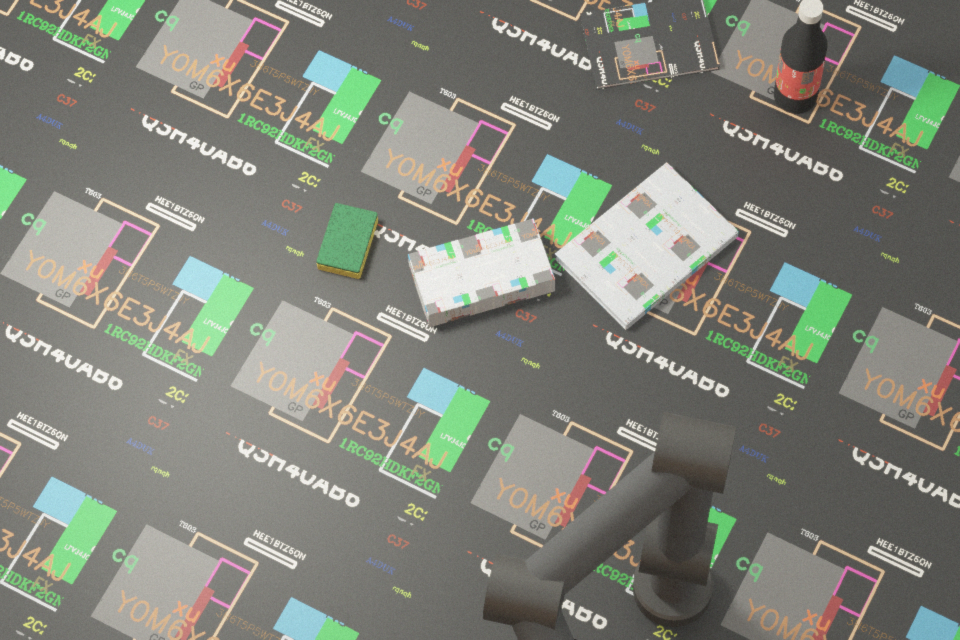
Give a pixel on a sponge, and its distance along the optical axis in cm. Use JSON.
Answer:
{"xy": [347, 240], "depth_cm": 361.4}

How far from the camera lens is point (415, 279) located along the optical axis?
3.585 m

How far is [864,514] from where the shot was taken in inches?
136.59

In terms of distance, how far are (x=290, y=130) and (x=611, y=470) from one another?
0.654 metres

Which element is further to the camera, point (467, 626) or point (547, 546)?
point (467, 626)

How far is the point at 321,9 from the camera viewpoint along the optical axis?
3.788 m

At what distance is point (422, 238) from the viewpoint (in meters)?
3.640

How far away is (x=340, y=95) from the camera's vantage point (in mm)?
3731

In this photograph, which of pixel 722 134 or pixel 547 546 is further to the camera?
pixel 722 134

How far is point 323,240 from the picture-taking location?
3.614 meters

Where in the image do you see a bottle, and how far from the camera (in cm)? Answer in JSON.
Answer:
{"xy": [801, 61], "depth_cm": 358.0}

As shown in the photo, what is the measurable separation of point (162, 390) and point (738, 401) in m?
0.748

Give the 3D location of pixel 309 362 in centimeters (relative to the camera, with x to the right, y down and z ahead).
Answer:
(-22.3, 5.6, 356.9)

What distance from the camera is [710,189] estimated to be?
366.3 cm

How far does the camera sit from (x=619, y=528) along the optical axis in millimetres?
3039

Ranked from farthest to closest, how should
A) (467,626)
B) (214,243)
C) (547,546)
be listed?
(214,243)
(467,626)
(547,546)

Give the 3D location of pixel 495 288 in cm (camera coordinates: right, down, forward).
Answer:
(2.0, -4.1, 356.6)

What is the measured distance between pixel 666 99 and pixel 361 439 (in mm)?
641

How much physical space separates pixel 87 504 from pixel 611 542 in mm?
788
